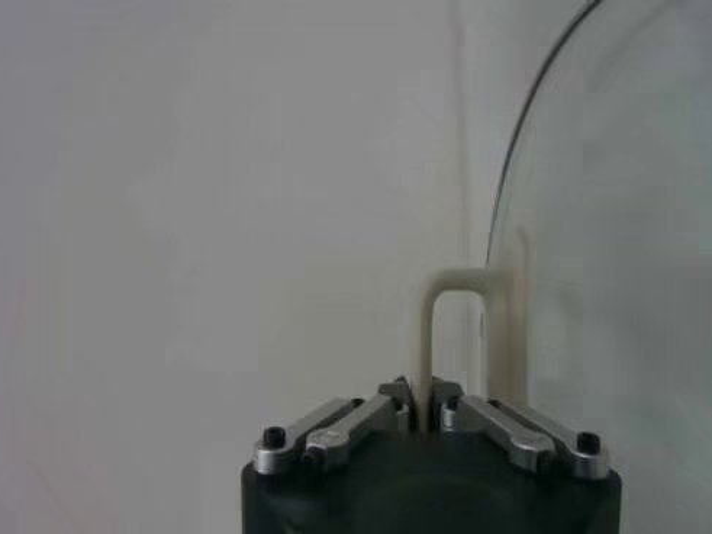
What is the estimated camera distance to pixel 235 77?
540 millimetres

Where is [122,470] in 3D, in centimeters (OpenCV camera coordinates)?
(-26.4, 23.2, 56.5)

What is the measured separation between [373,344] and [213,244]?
8.37 inches

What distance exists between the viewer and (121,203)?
54.6cm

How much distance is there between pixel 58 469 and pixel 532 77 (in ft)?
2.08

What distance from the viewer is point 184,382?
558 mm

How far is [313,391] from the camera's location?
22.04 inches

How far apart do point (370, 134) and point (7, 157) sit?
390 millimetres

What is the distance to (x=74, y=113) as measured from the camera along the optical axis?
541mm

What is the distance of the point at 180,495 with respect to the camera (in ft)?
1.86

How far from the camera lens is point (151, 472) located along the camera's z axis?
565 mm

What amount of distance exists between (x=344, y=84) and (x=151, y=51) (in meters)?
0.21

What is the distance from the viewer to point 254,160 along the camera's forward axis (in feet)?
1.79

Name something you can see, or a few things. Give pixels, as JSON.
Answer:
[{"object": "glass", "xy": [688, 261]}]

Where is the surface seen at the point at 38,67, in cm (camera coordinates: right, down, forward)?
(-33.8, -21.3, 54.0)
